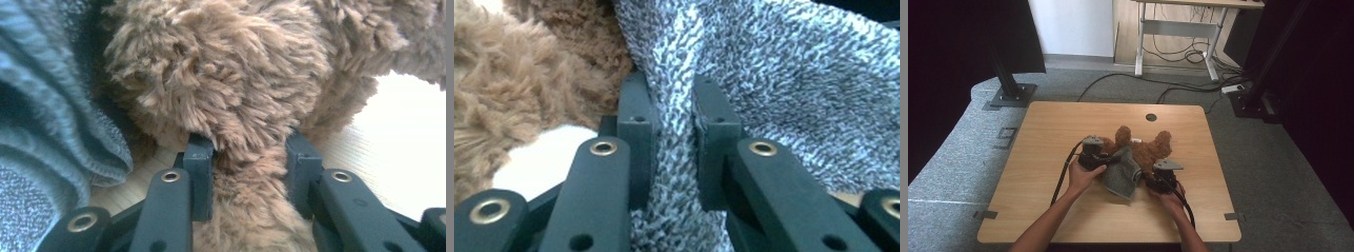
Please compare the spot at pixel 731,43 and the spot at pixel 678,141 and say which is nearer to the camera. spot at pixel 678,141
Estimate the real-world distance between the spot at pixel 731,43 and the grey knit garment @ 789,76. Use centimetres. Just the number. 2.5
What depth does the camera see the grey knit garment @ 789,76 at (centimetres)? Just the number. 12.2
Estimate the camera's range to the spot at pixel 743,165. Use centimetres. Just the number. 7.3
